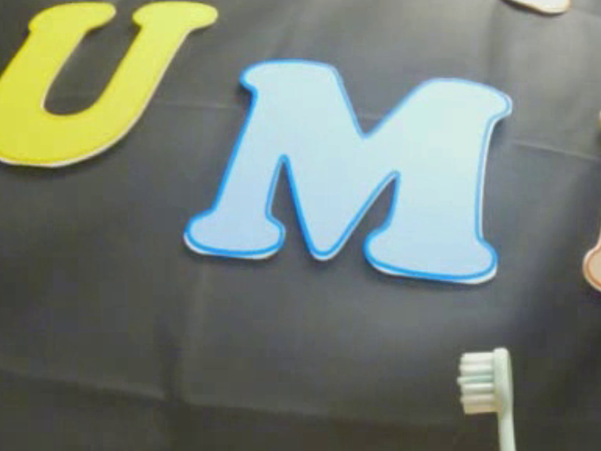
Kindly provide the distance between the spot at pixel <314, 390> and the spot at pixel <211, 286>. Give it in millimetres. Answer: Close to 189 mm.
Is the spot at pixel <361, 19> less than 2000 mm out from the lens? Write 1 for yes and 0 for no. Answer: 1
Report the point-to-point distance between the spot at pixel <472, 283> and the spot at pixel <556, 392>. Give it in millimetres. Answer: It's about 218 mm.
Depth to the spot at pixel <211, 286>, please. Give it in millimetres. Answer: It's roughly 602 mm from the lens.
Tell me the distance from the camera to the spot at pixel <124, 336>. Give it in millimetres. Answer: I'd say 574 mm.
